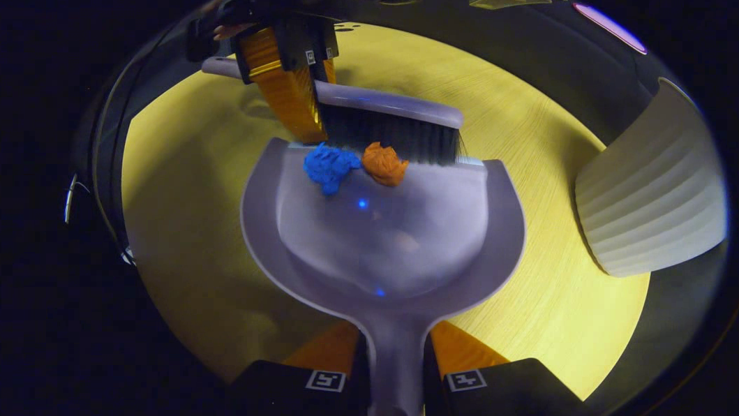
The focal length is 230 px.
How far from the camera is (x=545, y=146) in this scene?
0.730 ft

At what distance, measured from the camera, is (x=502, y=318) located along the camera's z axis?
0.434 ft

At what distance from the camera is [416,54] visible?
339mm

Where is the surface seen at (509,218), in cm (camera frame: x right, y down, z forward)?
(10.8, 0.8, 14.8)

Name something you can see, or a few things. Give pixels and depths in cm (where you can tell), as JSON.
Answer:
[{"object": "lilac dustpan", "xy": [382, 241], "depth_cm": 16.5}, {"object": "bin", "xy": [654, 200]}, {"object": "orange paper wad", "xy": [383, 163], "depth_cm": 17.0}, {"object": "blue paper wad", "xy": [328, 165], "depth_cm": 17.3}]

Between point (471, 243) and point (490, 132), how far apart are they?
0.16 metres

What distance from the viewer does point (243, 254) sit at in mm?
167

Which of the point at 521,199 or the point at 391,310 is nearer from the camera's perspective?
the point at 391,310

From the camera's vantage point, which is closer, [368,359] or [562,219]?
[368,359]

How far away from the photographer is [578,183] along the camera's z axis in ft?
0.56

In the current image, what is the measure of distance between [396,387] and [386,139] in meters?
0.19

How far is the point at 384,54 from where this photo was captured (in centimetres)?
33.2

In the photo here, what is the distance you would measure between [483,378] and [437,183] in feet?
0.54

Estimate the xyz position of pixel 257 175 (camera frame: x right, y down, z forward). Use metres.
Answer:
(-0.089, -0.030, 0.159)

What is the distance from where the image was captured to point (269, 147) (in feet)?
0.57

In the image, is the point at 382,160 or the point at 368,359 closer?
the point at 368,359

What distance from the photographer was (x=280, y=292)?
0.502 feet

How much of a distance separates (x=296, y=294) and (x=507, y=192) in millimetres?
176
